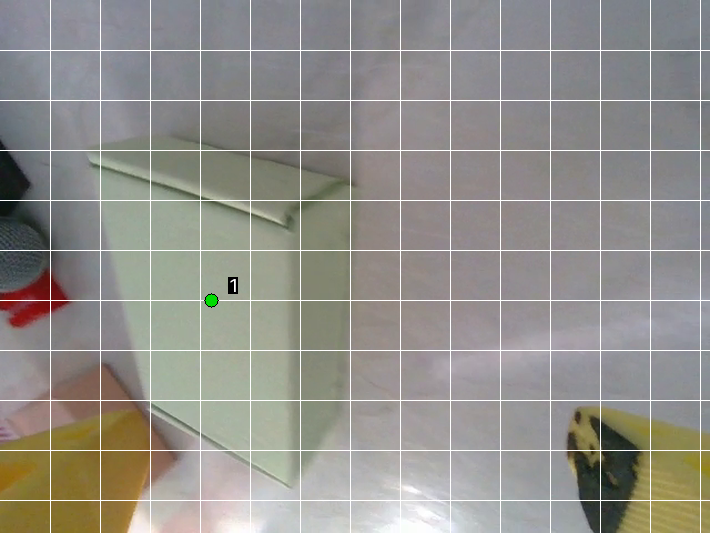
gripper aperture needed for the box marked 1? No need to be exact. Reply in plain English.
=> In reality, the box marked 1 is 0.11 meters wide.
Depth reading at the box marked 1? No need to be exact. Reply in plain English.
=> From where the picture was taken, the box marked 1 is about 0.18 meters away.
